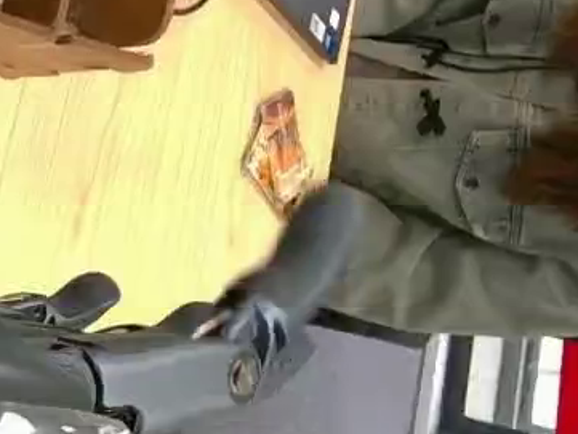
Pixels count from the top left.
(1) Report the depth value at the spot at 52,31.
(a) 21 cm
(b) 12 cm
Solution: a
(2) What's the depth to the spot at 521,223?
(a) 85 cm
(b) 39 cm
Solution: a
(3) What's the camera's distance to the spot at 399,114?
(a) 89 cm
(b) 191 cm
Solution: a
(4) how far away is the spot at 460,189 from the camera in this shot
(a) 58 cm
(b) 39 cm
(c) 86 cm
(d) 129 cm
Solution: c
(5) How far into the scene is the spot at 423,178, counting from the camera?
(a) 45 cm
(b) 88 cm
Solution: b
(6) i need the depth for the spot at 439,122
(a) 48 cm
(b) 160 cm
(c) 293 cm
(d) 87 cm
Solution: d
